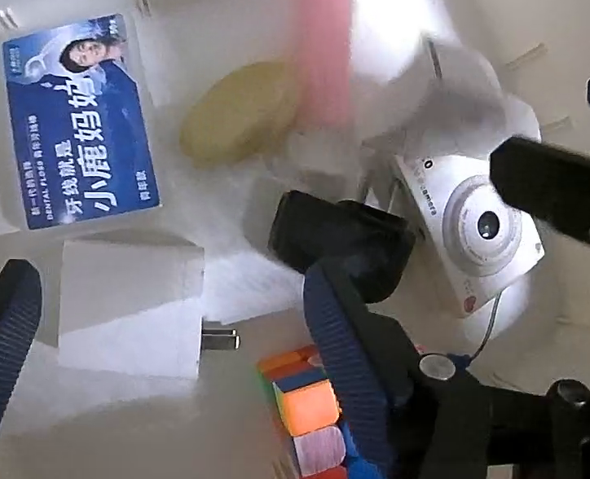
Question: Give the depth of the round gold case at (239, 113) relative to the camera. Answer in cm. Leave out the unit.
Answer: 19.0

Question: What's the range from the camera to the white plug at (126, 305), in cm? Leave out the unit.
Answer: 17.1

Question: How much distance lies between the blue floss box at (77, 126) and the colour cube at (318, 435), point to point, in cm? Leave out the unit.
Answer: 13.8

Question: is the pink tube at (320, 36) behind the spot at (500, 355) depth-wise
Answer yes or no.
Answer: No.

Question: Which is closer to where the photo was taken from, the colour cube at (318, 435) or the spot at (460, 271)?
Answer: colour cube at (318, 435)

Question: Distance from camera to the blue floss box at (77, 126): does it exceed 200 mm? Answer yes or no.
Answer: No.

